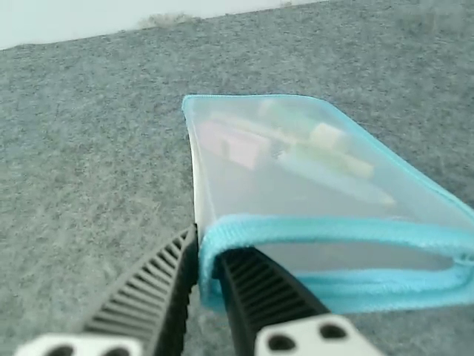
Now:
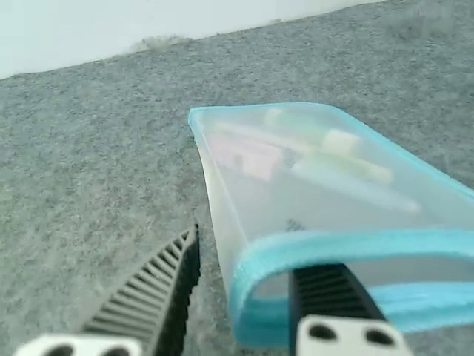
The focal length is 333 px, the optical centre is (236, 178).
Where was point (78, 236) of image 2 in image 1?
[86, 217]
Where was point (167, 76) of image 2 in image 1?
[174, 58]
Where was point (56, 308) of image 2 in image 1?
[68, 286]
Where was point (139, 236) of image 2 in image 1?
[145, 220]
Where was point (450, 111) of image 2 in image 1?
[450, 114]
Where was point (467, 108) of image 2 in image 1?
[467, 112]
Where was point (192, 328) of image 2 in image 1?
[194, 310]
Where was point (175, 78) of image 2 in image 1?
[183, 61]
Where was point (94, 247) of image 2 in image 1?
[102, 229]
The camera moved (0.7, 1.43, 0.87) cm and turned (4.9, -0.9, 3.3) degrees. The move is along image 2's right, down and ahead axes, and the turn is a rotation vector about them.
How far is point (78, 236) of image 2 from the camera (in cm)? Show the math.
In image 1: (86, 217)
Lens distortion: small
Corrected for the turn = (86, 217) rotated by (-4.9, 0.9, -3.3) degrees = (93, 254)
Parallax in y = 254 - 236 = 18 px
Pixels from centre = 254 - 178 = 76 px
Depth = (focal length * move down - pixels from centre * move ahead) / parallax = (333 * 1.43 - 76 * 0.87) / 18 = (476.19 - 66.12) / 18 = 410.07 / 18 = 22.8 cm
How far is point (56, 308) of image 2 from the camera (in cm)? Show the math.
In image 1: (68, 286)
Lens distortion: small
Corrected for the turn = (68, 286) rotated by (-4.9, 0.9, -3.3) degrees = (76, 327)
Parallax in x = 76 - 56 = 20 px
Pixels from centre = 76 - 236 = -160 px
Depth = (focal length * move right - pixels from centre * move ahead) / parallax = (333 * 0.7 - (-160) * 0.87) / 20 = (233.1 - (-139.2)) / 20 = 372.3 / 20 = 18.6 cm
